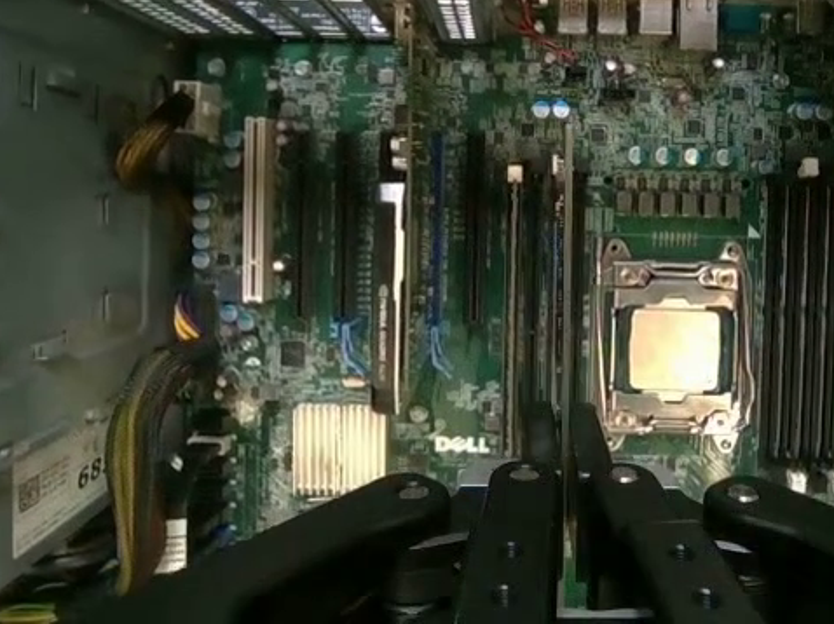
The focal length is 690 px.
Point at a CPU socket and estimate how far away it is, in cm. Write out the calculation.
Pixel: (672, 326)
Endpoints: (673, 264), (673, 433)
Apparent span = 433 - 264 = 169 px
Physical span ≈ 8.1 cm
Distance = focal length · physical span / apparent span = 690 · 8.1 / 169 = 33.1 cm
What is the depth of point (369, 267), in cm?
32.8
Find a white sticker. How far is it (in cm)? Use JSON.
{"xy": [60, 480], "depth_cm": 24.7}
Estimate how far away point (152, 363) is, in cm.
25.3
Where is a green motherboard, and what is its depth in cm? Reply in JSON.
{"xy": [545, 157], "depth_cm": 31.9}
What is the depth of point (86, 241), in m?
0.26
